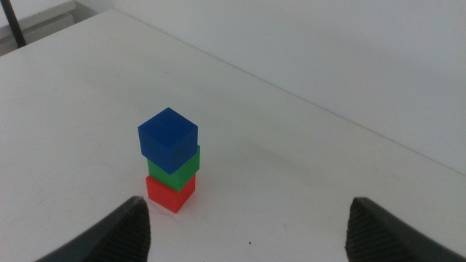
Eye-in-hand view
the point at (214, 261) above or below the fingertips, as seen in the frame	below
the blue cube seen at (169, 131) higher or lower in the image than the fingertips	higher
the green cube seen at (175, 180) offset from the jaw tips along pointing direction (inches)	11.2
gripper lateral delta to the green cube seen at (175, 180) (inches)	3.3 to the left
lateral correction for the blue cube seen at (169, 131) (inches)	3.3 to the left
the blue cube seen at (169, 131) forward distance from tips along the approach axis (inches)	10.6
